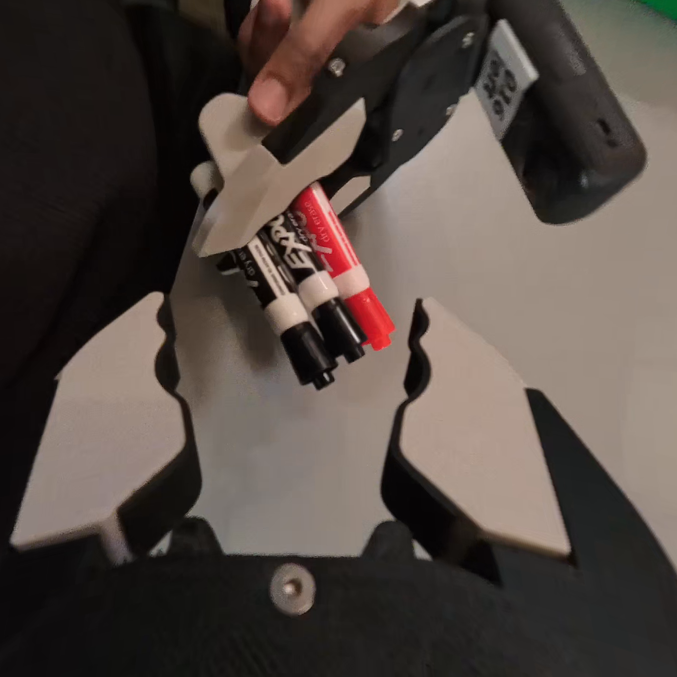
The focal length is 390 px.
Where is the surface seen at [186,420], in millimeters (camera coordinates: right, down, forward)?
(-32, 16, 78)

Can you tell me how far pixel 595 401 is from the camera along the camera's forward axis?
0.975ft

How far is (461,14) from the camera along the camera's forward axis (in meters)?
0.148

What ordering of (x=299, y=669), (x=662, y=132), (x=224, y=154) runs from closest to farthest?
(x=299, y=669), (x=224, y=154), (x=662, y=132)

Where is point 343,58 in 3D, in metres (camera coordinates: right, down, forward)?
(0.001, -0.100, 0.135)

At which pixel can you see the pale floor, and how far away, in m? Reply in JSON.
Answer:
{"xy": [587, 356], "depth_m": 0.298}

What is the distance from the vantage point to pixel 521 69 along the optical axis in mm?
153

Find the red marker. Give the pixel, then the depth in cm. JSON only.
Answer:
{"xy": [347, 284], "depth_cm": 17.9}

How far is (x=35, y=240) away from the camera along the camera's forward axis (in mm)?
167

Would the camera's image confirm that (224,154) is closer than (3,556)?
No

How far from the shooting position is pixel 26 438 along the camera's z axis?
0.069m

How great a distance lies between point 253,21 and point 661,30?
0.366 m

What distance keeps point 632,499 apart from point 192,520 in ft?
1.102

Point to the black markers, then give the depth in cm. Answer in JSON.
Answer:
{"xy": [303, 315], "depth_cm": 16.7}

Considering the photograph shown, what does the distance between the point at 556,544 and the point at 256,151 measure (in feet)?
0.484

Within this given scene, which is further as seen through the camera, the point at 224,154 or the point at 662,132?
the point at 662,132

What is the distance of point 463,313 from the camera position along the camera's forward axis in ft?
0.883

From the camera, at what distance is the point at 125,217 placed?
207 mm

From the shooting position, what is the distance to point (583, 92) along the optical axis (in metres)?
0.148

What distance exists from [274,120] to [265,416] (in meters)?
0.152
